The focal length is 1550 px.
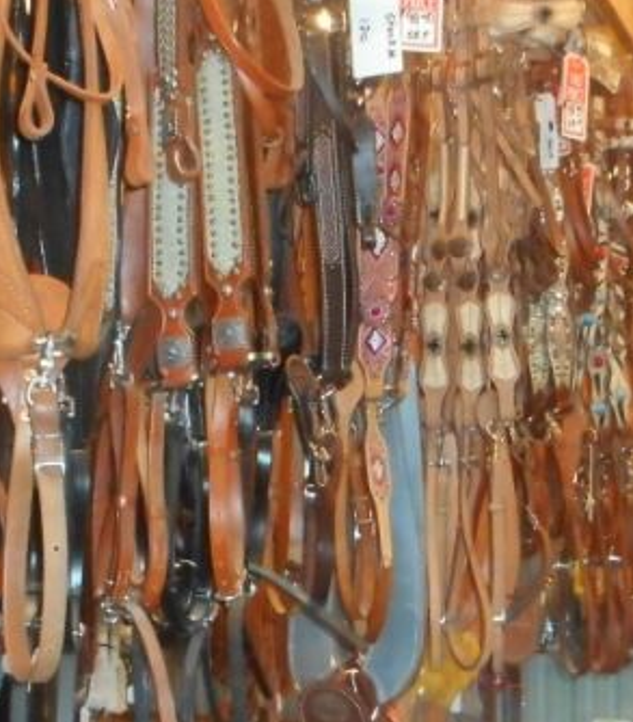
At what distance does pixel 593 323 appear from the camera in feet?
14.4

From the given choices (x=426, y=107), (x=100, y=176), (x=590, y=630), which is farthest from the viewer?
(x=590, y=630)

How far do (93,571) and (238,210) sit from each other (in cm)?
52

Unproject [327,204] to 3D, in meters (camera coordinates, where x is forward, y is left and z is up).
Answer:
(2.38, -0.02, 0.24)

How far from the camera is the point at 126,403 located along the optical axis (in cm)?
205

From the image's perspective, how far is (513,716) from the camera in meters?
4.26

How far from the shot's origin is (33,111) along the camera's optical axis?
6.10 feet

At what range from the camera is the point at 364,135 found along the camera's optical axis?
97.7 inches

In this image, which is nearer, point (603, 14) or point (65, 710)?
point (65, 710)

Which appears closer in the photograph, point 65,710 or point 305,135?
point 65,710

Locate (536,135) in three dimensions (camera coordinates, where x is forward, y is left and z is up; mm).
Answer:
(3751, -529, 543)

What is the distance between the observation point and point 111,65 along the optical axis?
1879 mm

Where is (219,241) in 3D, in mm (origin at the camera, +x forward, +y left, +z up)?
(2092, 132, 162)

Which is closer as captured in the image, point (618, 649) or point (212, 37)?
point (212, 37)

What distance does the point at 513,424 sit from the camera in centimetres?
359

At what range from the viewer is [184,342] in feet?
6.78

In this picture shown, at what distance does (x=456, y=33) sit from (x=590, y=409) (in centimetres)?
140

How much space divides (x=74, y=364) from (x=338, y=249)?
0.53m

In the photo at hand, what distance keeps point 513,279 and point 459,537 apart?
2.26 feet

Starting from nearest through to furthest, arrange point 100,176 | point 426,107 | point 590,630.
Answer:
point 100,176 < point 426,107 < point 590,630

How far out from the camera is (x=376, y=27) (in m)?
2.59

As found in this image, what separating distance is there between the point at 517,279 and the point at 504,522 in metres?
0.62

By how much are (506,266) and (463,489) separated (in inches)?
20.5
